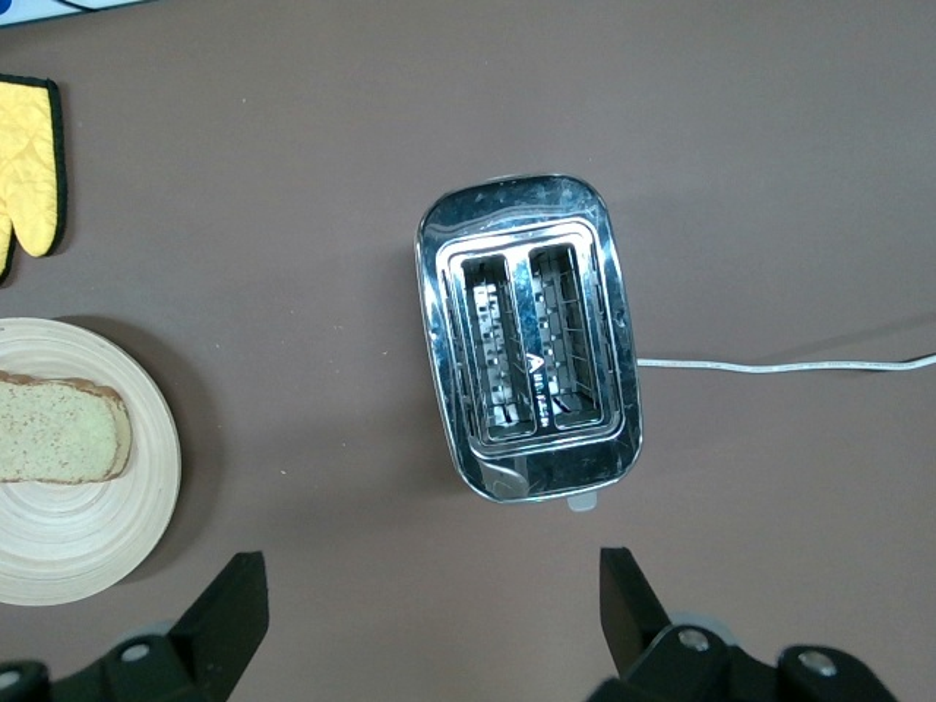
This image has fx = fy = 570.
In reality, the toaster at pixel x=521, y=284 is 15.5 centimeters wide.
